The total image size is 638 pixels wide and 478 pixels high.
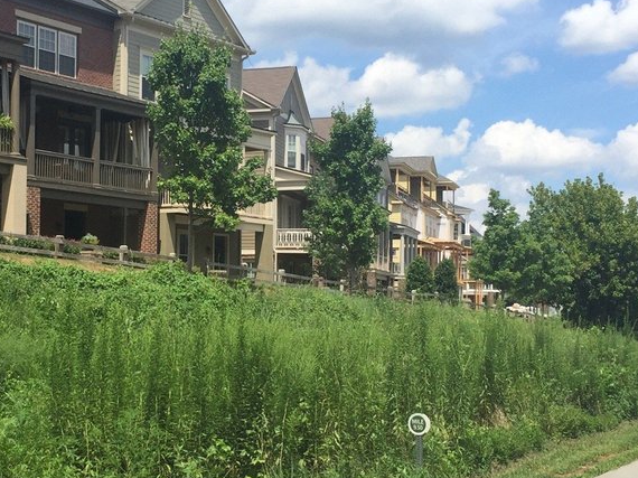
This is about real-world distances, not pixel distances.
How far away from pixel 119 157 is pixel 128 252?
10554mm

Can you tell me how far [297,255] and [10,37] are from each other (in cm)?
2512

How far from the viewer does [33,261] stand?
77.0ft

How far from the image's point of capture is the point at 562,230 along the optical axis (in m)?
58.6

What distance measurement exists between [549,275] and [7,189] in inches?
1320

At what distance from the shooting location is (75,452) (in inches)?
328

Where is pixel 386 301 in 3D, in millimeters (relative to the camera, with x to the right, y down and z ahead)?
(1320, 1254, 20927)

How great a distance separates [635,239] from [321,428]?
48.0 m

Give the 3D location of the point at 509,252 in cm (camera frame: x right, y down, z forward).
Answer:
(1044, 76, 5921)

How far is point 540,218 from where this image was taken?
60.5m

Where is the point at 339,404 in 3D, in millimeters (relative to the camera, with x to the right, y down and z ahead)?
(218, 1830, 11496)

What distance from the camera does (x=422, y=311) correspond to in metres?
16.6

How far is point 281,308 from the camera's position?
17.3 metres

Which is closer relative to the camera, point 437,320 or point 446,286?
point 437,320

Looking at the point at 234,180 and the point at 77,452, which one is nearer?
the point at 77,452

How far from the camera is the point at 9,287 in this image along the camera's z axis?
684 inches

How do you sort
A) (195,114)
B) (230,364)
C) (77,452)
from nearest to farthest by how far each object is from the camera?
(77,452)
(230,364)
(195,114)

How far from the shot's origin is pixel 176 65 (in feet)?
109

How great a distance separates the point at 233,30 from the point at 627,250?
82.1 feet

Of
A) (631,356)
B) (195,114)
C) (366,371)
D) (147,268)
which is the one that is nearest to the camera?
(366,371)

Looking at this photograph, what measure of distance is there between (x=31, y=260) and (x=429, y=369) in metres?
13.1

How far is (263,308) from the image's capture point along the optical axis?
52.4ft

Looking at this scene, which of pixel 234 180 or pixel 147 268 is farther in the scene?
pixel 234 180
